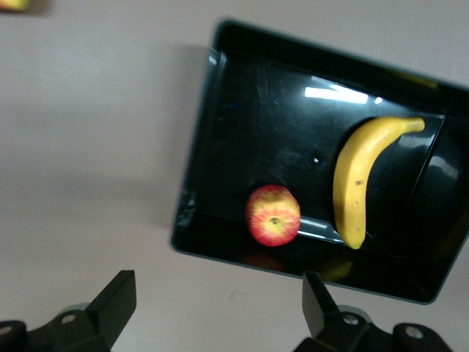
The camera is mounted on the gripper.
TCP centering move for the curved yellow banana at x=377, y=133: 182 millimeters to the right and 101 millimeters up
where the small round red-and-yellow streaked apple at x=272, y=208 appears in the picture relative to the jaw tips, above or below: above
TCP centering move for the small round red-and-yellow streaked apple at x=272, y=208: 53 millimeters to the right and 12 millimeters up
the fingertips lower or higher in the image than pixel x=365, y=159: lower
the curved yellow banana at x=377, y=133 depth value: 346 millimeters
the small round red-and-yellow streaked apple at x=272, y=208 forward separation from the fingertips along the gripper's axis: 176 millimeters
